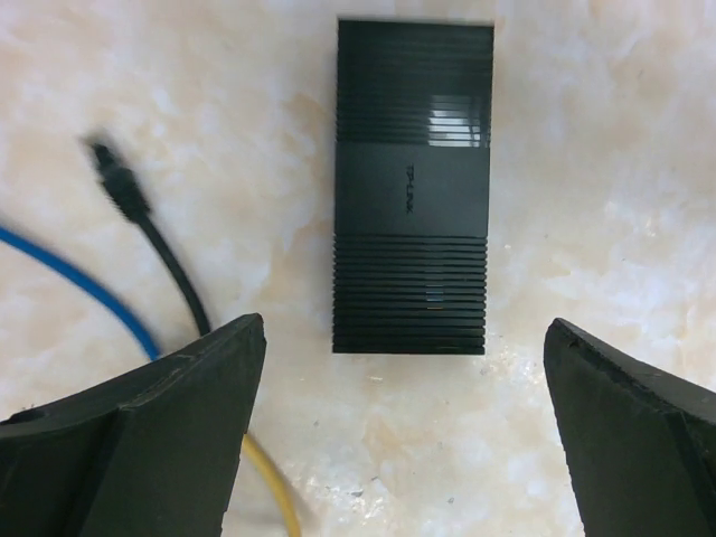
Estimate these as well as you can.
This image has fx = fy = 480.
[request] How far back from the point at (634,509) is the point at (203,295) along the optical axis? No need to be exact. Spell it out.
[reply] six inches
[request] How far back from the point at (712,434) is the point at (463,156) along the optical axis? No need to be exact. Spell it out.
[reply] five inches
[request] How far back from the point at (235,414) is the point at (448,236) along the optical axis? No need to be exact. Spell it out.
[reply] three inches
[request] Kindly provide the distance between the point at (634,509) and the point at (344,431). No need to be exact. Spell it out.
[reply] six inches
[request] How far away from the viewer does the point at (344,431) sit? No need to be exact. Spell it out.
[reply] nine inches
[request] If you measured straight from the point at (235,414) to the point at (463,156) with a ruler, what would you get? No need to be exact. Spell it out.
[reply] five inches
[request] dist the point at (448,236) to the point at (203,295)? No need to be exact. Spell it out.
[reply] five inches
